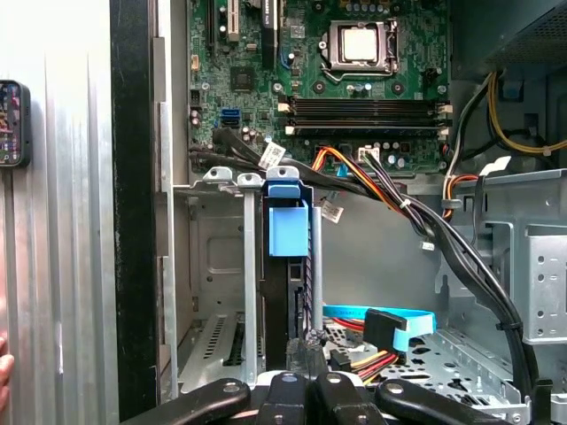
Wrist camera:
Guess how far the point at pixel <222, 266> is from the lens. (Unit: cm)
33.8 cm

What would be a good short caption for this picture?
Gripper reaching into an open desktop computer

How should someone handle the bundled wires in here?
Move them gently and pull on the connectors rather than the wires when unplugging them.

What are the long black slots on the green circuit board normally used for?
They normally hold a computer's memory modules.

